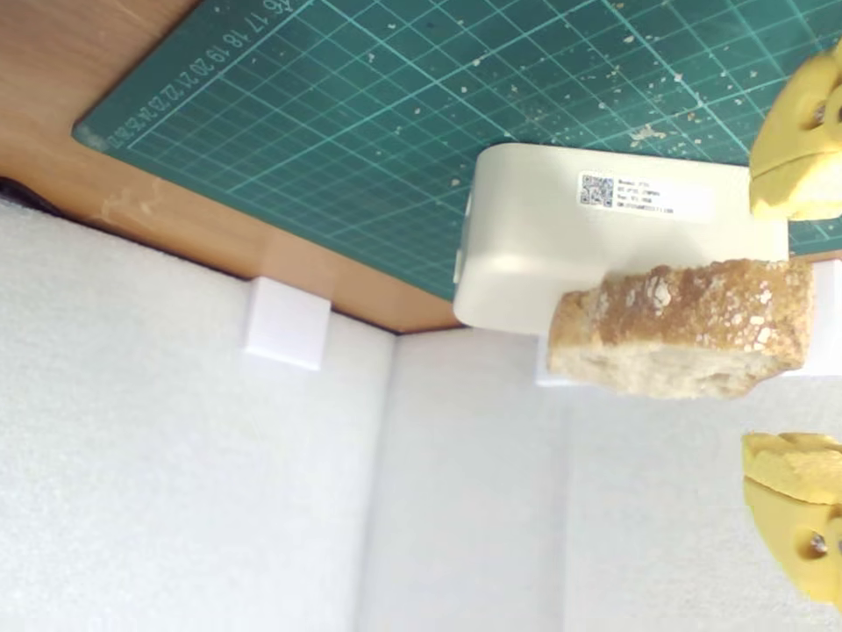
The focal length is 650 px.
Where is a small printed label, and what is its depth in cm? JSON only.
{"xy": [652, 198], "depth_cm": 29.4}
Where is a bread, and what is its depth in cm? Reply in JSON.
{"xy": [688, 332], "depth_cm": 23.5}
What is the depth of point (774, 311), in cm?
22.1
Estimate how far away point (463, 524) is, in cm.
56.0
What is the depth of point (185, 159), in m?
0.368
